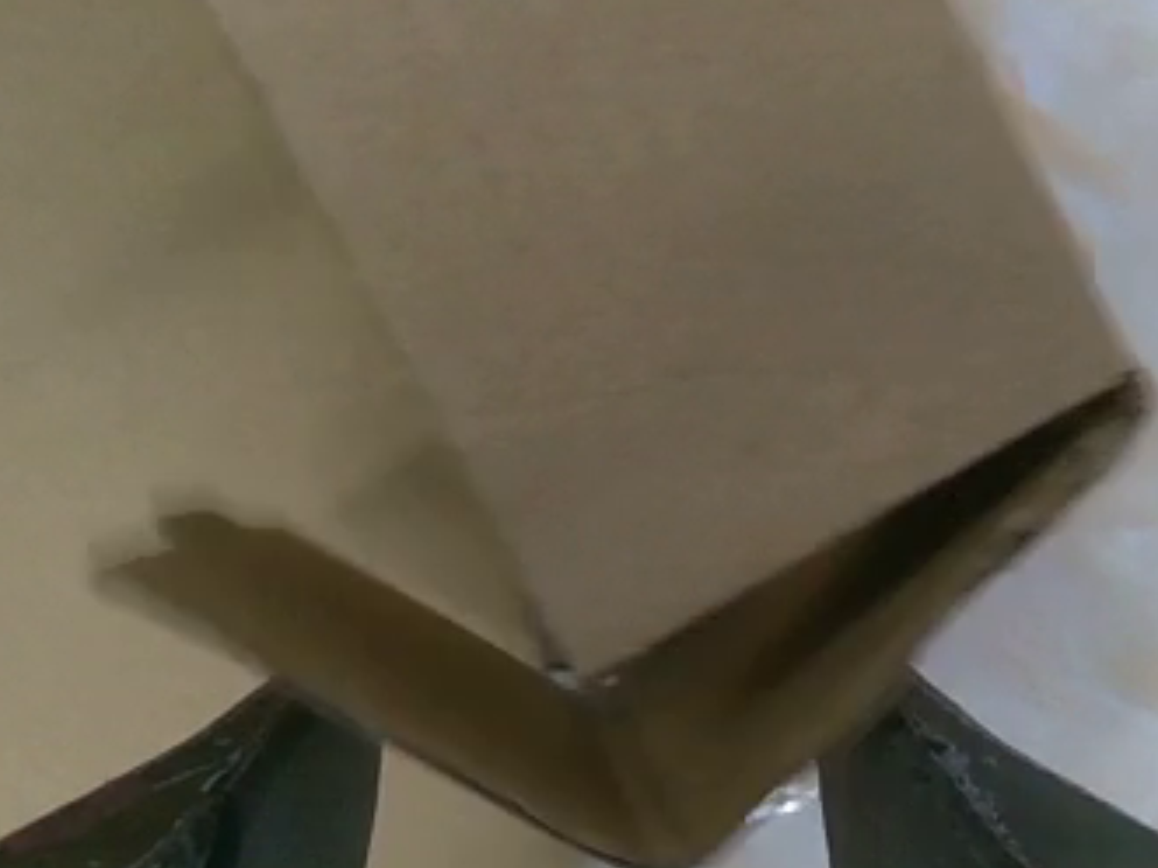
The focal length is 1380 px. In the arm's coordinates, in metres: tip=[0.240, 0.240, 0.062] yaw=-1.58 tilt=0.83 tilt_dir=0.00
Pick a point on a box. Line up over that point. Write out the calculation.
Box: pixel (753, 362)
Where the gripper would land: (604, 601)
Offset right in the picture ≈ 0.013 m
Offset up in the picture ≈ 0.030 m
Picture right, in the arm's axes = (cos(yaw), sin(yaw)) = (cos(-1.58), sin(-1.58)) = (-0.009, -1.000)
Picture up, in the arm's axes = (-sin(yaw), cos(yaw)) = (1.000, -0.009)
Move = offset right × picture right + offset up × picture up = 0.013 × (-0.009, -1.000) + 0.030 × (1.000, -0.009) = (0.030, -0.013) m
Goal = tip + move = (0.240, 0.240) + (0.030, -0.013) = (0.270, 0.227) m
Distance to move = √(0.030² + (-0.013)²) = 0.033 m
Lined up before moving (within 0.02 m)? 0.033 ≥ 0.02, so no
